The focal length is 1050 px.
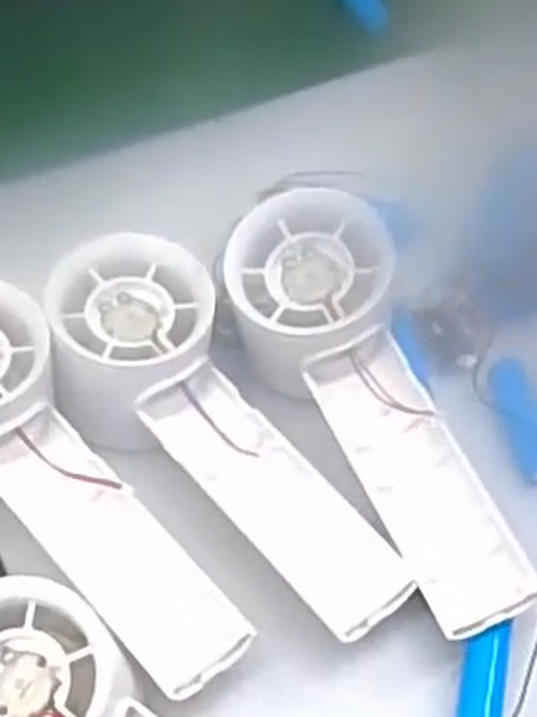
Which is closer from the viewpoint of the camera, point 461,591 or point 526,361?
point 461,591

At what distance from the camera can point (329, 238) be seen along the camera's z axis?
37.7 cm

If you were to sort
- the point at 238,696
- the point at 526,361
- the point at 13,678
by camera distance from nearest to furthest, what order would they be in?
the point at 13,678 < the point at 238,696 < the point at 526,361

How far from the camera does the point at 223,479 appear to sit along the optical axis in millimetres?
350

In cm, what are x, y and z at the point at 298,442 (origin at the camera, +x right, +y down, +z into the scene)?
(1.0, 2.9, 36.1)

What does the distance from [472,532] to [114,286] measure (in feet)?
0.486

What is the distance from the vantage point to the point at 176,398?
0.359 meters

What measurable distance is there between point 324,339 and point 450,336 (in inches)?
3.25

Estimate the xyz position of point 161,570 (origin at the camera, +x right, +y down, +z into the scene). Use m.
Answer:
(-0.034, 0.067, 0.325)

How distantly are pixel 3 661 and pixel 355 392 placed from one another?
154 mm

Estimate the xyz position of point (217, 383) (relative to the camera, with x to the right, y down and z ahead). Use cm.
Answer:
(-1.8, 0.9, 36.8)

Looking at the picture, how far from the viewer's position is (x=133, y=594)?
0.317 m

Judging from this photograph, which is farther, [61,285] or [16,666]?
[61,285]

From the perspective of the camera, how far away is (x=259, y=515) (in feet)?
1.126

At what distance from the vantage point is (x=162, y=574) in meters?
0.324

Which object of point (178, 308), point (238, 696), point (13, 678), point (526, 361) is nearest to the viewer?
point (13, 678)

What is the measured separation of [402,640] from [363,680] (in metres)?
0.020

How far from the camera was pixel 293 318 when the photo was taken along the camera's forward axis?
0.366 meters

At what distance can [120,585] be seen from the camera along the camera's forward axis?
0.318 m

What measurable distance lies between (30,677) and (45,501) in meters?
0.068

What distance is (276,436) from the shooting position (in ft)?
1.184

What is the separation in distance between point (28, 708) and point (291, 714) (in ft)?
0.303
